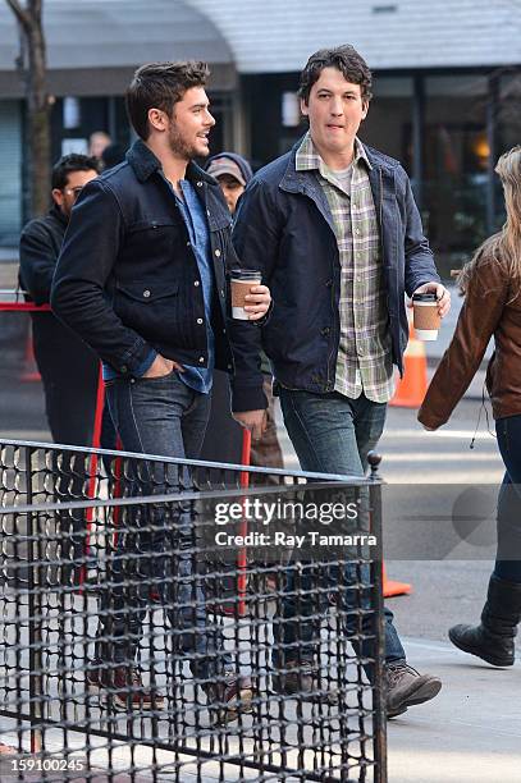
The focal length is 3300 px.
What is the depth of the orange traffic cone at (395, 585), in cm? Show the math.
Edges: (384, 563), (384, 597)
Actual size ≈ 16.3 cm
Size in the image = 597 − 563 = 34 px
Distance from the camera = focal length × actual size ÷ size in the image = 3300 × 16.3 ÷ 34 = 1582.1 cm
